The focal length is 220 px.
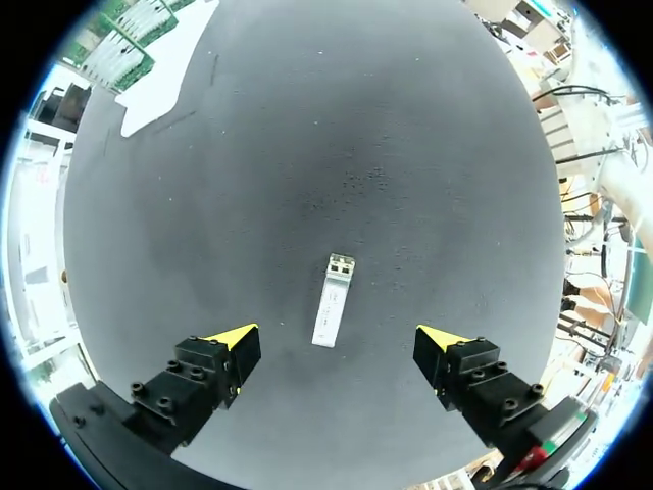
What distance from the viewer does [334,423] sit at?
0.12 meters

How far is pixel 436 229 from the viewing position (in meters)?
0.12

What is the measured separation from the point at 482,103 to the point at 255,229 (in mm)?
199

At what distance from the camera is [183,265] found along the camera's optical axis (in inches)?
4.67

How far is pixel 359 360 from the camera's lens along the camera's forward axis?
122mm

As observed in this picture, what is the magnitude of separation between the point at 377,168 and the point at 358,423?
0.591 ft

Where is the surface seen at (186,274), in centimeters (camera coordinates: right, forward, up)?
(-10.1, 11.9, -1.6)

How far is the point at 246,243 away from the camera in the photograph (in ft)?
0.39

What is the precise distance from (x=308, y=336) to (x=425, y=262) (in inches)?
3.26

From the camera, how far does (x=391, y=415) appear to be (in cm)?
12.5

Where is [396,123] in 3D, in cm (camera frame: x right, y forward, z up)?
(3.8, 11.6, 8.1)

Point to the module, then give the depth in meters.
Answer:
(332, 302), 0.116 meters

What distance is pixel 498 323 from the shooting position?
0.403 feet

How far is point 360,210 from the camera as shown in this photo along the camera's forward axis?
0.388 ft

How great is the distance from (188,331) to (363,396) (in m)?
0.13
